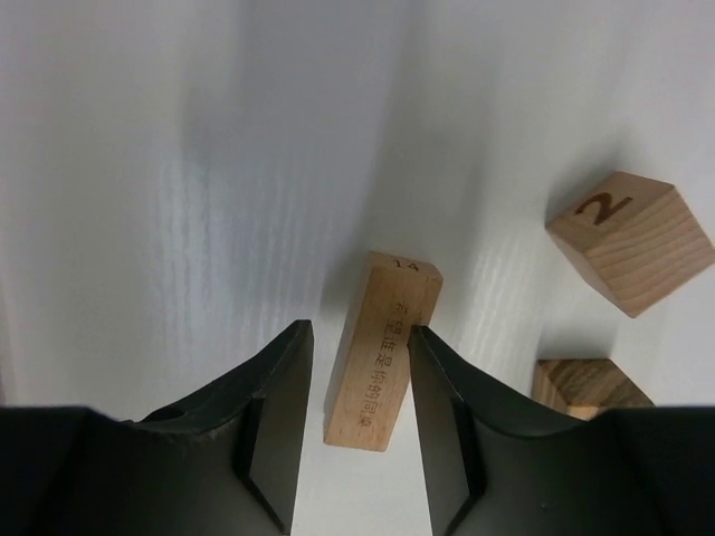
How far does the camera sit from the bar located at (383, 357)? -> I'd say 15.0 cm.
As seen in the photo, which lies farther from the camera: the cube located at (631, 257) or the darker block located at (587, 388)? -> The farther one is the darker block.
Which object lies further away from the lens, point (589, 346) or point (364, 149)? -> I think point (589, 346).
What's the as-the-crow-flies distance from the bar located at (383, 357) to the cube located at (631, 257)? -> It's about 8.2 cm.
